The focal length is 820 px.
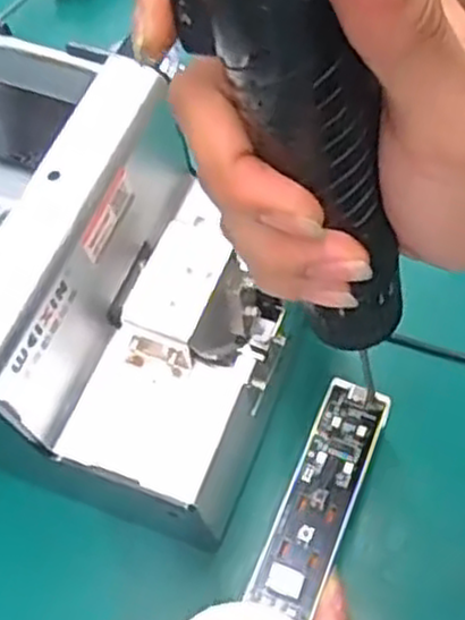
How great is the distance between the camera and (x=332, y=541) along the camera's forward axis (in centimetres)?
31.6

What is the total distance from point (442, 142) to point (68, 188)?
0.129 m

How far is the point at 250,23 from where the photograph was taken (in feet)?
0.546

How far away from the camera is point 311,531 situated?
317 mm

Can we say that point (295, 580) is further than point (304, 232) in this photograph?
Yes

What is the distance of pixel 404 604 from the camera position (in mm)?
339

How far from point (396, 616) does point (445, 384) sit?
0.322 feet

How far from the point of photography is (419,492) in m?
0.353

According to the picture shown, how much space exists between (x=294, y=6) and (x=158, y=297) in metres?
0.149

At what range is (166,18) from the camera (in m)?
0.182

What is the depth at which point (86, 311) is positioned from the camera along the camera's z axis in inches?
12.47

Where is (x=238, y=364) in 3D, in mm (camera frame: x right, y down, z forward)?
(3, 19, 306)

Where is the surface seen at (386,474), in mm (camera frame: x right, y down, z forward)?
(67, 69, 357)

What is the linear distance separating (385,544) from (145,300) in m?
0.147

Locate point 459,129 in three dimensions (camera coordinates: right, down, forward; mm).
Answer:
(52, -41, 178)

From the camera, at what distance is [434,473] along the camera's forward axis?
0.356 meters

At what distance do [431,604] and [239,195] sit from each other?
0.211 meters

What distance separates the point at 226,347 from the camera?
0.310 metres

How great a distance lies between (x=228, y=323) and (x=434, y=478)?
0.120 meters
